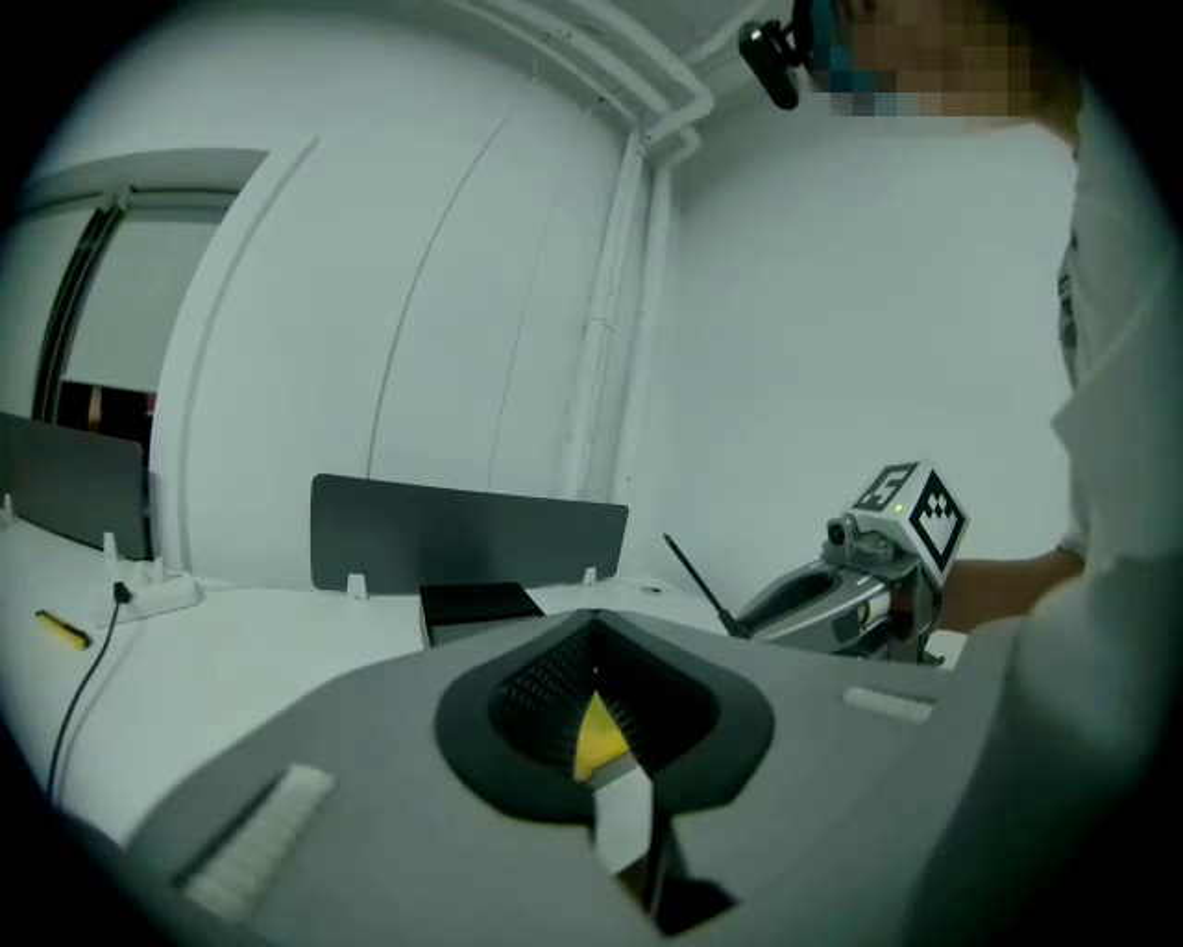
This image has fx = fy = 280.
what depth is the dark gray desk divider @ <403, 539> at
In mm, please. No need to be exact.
about 497 millimeters
